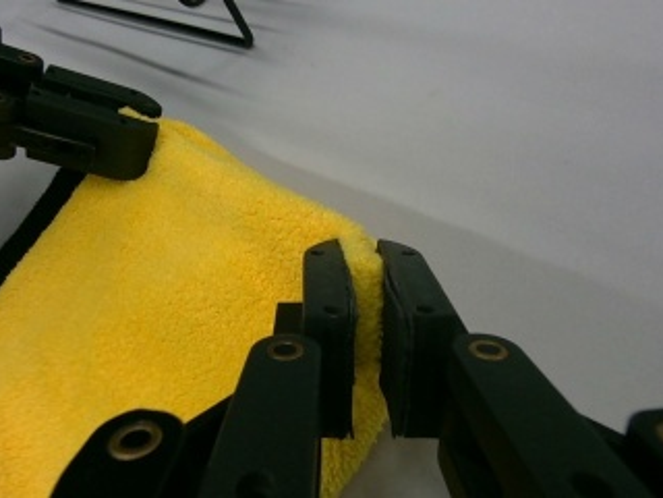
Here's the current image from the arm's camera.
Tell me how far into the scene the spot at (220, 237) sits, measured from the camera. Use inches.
5.2

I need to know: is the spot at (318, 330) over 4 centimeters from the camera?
yes

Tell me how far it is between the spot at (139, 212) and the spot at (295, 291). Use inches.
3.2

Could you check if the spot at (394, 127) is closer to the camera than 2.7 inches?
no

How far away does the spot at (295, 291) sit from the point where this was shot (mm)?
108

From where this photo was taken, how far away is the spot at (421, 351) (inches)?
3.0

